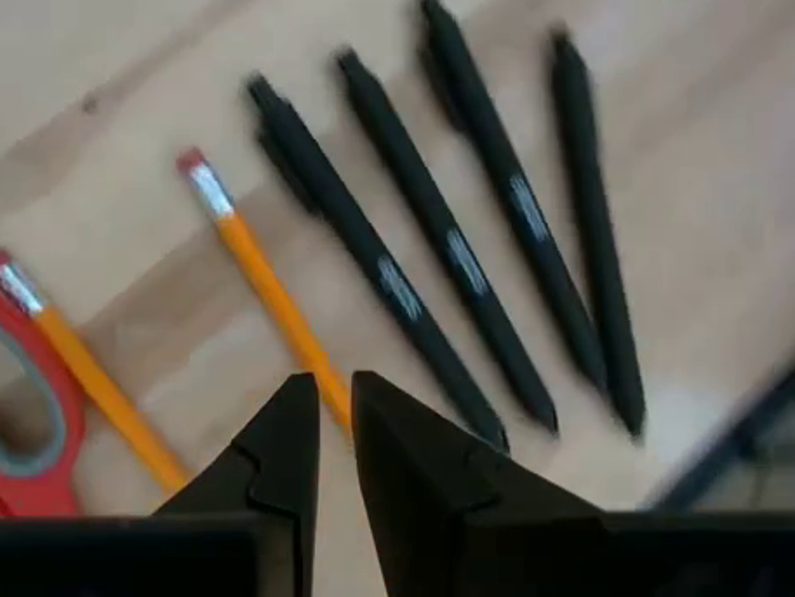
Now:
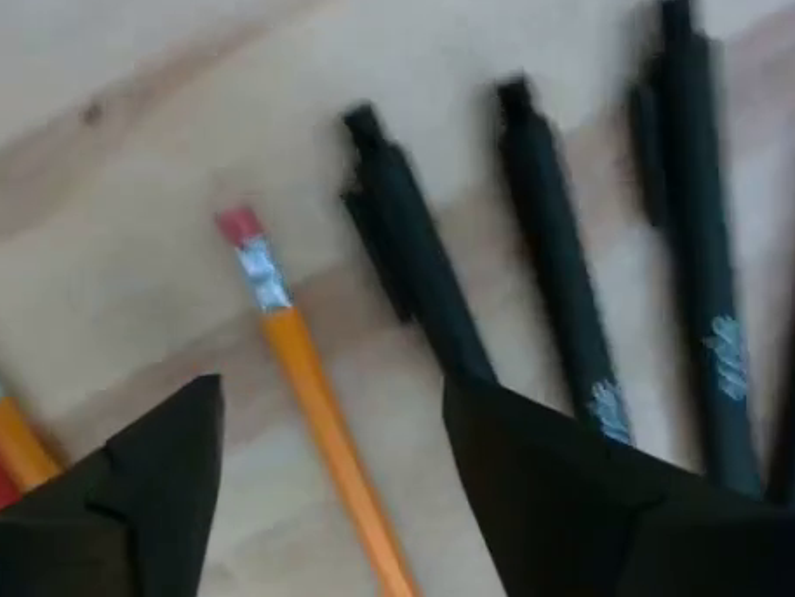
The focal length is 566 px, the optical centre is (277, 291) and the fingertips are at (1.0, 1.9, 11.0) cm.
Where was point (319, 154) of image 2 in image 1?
[238, 115]
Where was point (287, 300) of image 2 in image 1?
[234, 212]
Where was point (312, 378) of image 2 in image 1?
[261, 268]
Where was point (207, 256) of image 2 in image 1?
[176, 189]
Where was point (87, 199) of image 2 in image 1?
[92, 161]
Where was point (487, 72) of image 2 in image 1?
[330, 51]
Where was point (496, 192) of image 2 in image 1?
[354, 125]
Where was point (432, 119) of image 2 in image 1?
[304, 85]
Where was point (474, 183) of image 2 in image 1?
[339, 122]
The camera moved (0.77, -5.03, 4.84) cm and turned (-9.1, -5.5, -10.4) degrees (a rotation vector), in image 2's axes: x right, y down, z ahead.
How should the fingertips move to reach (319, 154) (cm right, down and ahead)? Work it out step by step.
In image 1: (238, 115)
Lens distortion: small
With the camera's turn undone = (238, 115) rotated by (9.1, 5.5, 10.4) degrees = (335, 11)
Disparity in y = 11 - 154 = -143 px
Pixels from centre = 11 - 291 = -280 px
Depth = (focal length * move down - pixels from centre * move ahead) / disparity = (566 * (-5.03) - (-280) * 4.84) / (-143) = (-2846.98 - (-1355.2)) / (-143) = -1491.78 / (-143) = 10.4 cm
Right of the camera = (x - centre x) * depth / focal length = (319 - 277) * 10.4 / 566 = 0.8 cm
Down from the camera = (y - centre y) * depth / focal length = (154 - 291) * 10.4 / 566 = -2.5 cm
From the fingertips = (right, down, depth) - fingertips = (0.8, -2.5, 10.4) - (1.0, 1.9, 11.0) = (-0.2, -4.4, -0.6) cm
Between the fingers? no
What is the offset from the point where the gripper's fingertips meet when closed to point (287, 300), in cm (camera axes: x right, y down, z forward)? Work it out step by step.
In image 1: (234, 212)
Lens distortion: small
With the camera's turn undone = (234, 212) rotated by (9.1, 5.5, 10.4) degrees = (311, 116)
Disparity in y = 116 - 300 = -184 px
Pixels from centre = 116 - 291 = -175 px
Depth = (focal length * move down - pixels from centre * move ahead) / disparity = (566 * (-5.03) - (-175) * 4.84) / (-184) = (-2846.98 - (-847)) / (-184) = -1999.98 / (-184) = 10.9 cm
Right of the camera = (x - centre x) * depth / focal length = (287 - 277) * 10.9 / 566 = 0.2 cm
Down from the camera = (y - centre y) * depth / focal length = (300 - 291) * 10.9 / 566 = 0.2 cm
From the fingertips = (right, down, depth) - fingertips = (0.2, 0.2, 10.9) - (1.0, 1.9, 11.0) = (-0.8, -1.7, -0.1) cm
Between the fingers? maybe
